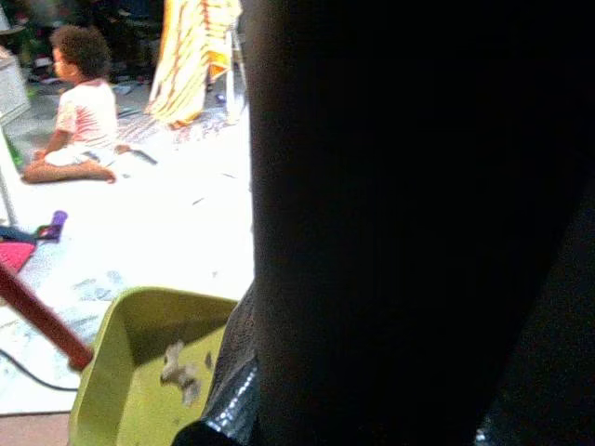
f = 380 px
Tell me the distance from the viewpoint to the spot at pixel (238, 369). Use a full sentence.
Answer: The spot at pixel (238, 369) has a depth from the camera of 6.4 cm.
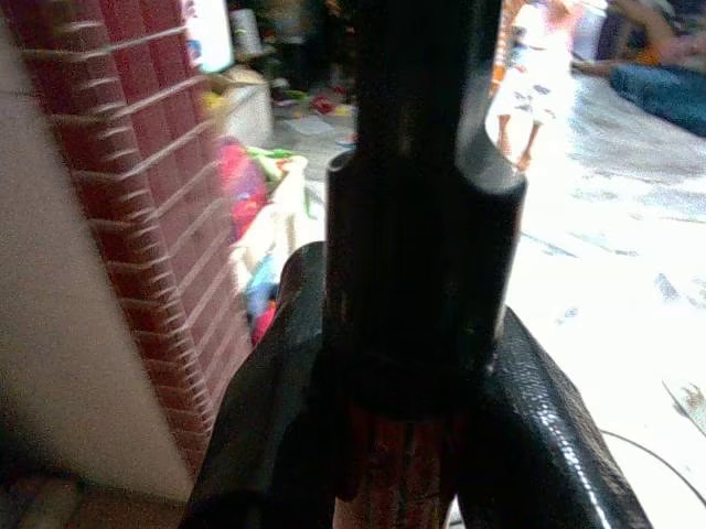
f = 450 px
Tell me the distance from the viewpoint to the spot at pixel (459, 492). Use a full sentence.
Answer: The spot at pixel (459, 492) has a depth from the camera of 6.5 cm.
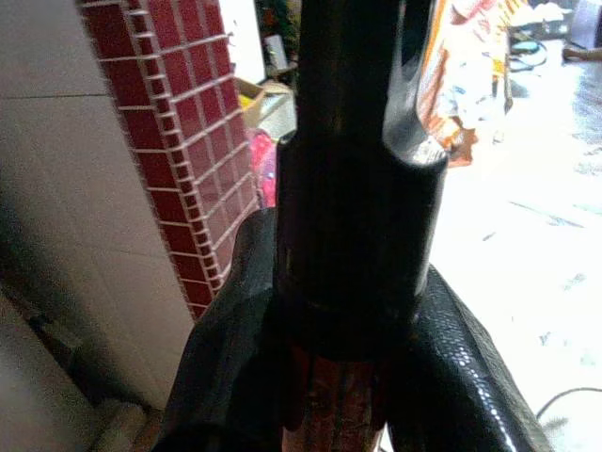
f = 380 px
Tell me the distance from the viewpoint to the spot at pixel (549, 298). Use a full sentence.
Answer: The spot at pixel (549, 298) has a depth from the camera of 101.7 cm.
